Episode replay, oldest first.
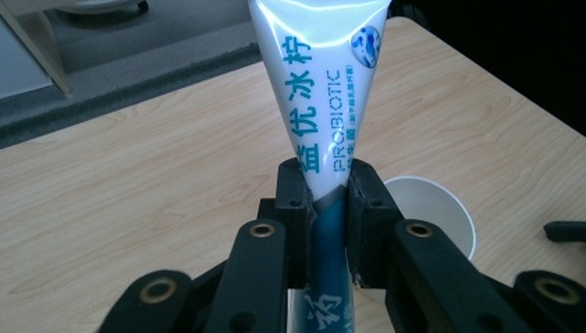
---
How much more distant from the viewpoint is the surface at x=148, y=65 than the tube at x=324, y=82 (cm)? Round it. By about 130 centimeters.
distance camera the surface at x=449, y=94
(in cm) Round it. Roughly 43 centimeters.
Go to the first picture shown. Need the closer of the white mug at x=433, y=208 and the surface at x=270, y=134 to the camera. Should be the white mug at x=433, y=208.
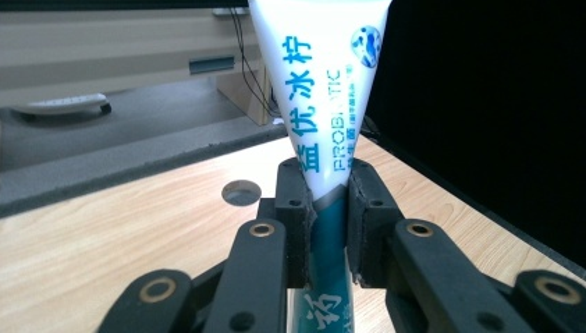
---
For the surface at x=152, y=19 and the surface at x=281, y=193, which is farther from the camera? the surface at x=152, y=19
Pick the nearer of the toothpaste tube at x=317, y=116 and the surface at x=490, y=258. The toothpaste tube at x=317, y=116 is nearer the lens.
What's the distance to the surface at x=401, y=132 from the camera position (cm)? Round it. 118 centimeters.
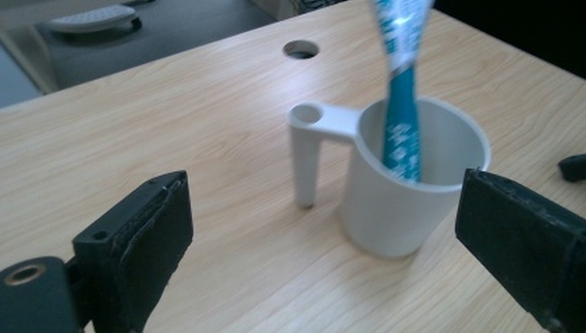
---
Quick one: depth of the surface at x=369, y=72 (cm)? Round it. 38 centimeters, roughly.
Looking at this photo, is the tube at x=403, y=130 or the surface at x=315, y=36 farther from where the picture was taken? I'd go with the surface at x=315, y=36.
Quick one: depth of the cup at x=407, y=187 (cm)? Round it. I'd say 17 centimeters.
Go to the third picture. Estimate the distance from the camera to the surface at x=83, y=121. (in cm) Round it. The surface at x=83, y=121 sits about 32 centimeters away.
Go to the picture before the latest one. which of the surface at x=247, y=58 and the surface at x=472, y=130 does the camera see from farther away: The surface at x=247, y=58 is the farther one.
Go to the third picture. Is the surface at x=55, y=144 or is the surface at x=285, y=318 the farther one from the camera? My answer is the surface at x=55, y=144.
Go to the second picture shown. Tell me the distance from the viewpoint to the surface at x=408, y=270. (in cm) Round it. 6 centimeters or so.
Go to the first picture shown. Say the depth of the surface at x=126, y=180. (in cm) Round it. Around 33 centimeters.
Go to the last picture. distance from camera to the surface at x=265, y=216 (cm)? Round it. Somewhere near 25 centimeters.
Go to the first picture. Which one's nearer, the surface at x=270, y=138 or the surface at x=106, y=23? The surface at x=270, y=138 is closer to the camera.
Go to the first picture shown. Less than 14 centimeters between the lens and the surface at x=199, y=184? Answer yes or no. No
